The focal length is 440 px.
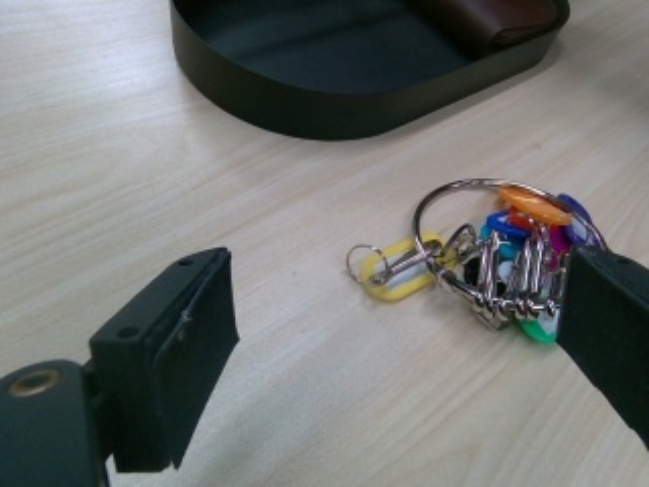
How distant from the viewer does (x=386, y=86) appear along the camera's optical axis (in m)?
0.26

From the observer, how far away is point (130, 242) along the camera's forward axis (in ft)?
0.57

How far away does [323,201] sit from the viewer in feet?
0.66

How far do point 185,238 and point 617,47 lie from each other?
388 millimetres

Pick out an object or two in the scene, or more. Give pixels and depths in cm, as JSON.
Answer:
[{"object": "bench", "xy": [78, 153], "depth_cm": 19.4}]

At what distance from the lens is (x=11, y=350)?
14.6 cm

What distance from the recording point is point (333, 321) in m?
0.17

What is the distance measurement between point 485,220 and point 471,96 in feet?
0.33

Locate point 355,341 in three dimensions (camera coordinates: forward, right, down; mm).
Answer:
(167, 12, 37)

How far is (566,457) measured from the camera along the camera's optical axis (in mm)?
154

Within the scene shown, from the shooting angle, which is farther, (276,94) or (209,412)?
(276,94)

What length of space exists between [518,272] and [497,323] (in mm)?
23

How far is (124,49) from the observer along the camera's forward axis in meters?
0.23

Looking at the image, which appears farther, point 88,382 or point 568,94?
point 568,94

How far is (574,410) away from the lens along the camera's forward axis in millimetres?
165

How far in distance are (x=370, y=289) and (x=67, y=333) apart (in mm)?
108

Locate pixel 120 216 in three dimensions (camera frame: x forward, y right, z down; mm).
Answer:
(180, -80, -11)

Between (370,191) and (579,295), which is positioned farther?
(370,191)
